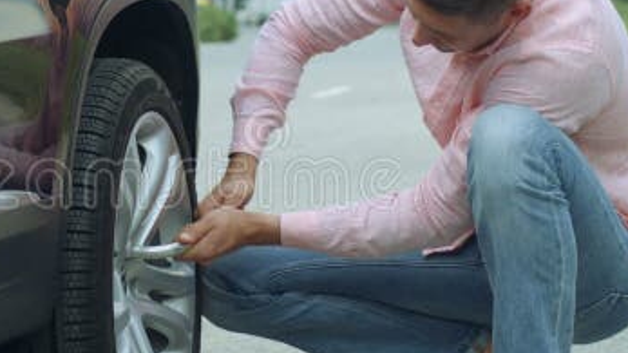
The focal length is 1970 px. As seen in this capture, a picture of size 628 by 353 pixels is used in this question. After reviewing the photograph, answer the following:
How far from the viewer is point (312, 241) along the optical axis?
377 cm

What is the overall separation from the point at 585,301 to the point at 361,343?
449mm

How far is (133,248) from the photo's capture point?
141 inches

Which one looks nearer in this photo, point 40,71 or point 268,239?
point 40,71

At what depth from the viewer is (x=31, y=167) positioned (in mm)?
3140

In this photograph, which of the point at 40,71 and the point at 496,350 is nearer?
the point at 40,71

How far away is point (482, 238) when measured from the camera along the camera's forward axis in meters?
3.69

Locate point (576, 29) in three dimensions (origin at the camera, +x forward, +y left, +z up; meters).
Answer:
(3.65, -0.48, 0.27)

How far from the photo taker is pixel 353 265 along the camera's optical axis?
154 inches

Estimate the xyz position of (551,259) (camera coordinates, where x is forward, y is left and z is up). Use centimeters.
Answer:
(367, -43, -15)

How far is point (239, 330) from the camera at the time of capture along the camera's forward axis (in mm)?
4012

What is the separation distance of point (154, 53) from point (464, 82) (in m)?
0.63

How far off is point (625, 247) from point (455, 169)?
40cm

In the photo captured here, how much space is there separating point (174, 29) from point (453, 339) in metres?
0.84

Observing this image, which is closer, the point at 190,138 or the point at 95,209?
the point at 95,209

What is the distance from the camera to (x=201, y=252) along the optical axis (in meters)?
3.77

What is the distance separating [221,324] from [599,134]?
0.84m

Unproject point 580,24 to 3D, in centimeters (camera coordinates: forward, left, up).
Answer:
(366, -49, 28)

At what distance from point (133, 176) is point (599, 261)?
929mm

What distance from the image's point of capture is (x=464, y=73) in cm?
383

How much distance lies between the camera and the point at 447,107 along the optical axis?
3.90 metres
